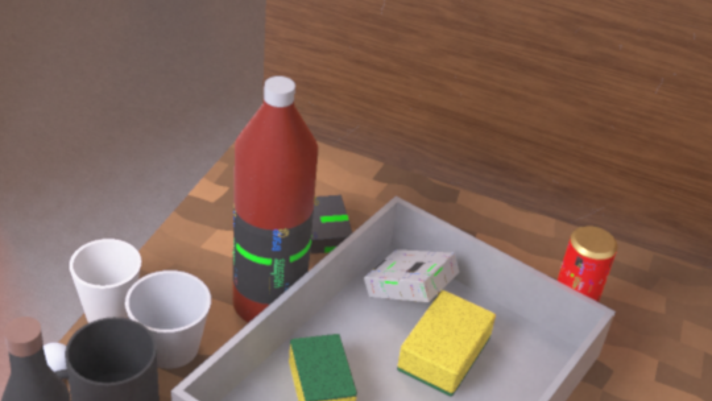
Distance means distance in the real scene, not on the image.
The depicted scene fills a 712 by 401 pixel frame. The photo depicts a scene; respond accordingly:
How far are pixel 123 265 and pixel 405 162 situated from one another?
1.599ft

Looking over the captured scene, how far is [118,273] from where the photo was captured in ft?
3.868

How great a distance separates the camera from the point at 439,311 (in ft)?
3.843

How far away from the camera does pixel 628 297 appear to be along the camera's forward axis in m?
1.280

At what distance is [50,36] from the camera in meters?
2.735

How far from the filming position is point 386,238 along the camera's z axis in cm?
128.9

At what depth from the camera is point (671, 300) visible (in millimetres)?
1284

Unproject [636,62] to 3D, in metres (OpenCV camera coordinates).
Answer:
(0.344, -0.169, 1.259)

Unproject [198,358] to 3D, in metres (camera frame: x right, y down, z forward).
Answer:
(-0.177, 0.177, 1.144)

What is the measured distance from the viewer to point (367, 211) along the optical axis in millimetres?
1359

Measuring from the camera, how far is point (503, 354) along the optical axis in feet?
3.890
